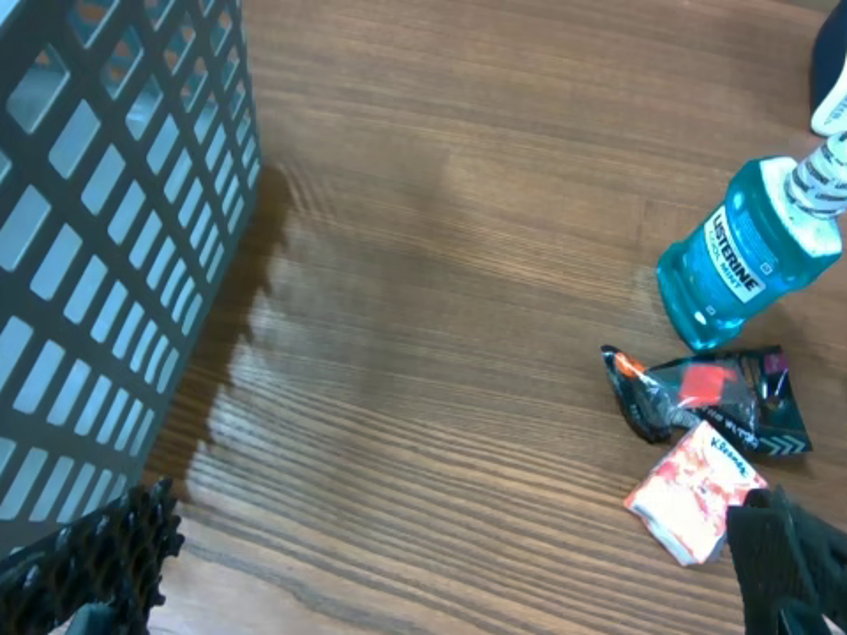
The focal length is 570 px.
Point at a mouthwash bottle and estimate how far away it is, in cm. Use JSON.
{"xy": [757, 253], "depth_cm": 32.0}
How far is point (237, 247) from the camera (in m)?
0.42
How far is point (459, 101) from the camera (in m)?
0.49
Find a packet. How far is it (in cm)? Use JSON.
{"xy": [726, 388], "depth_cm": 37.7}
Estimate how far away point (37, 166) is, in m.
0.18
